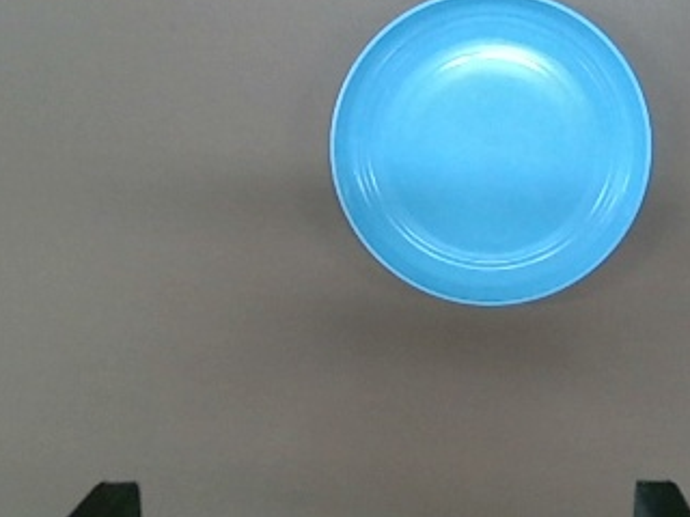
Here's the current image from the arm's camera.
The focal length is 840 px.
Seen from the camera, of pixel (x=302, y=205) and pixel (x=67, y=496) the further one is pixel (x=67, y=496).
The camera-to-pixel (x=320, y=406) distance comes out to 0.592 m.
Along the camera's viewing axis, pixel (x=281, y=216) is 0.561 m out.
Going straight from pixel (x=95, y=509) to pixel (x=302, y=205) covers 0.417 m.
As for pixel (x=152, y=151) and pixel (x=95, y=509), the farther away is pixel (x=152, y=151).
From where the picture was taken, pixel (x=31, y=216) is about 0.589 m away.
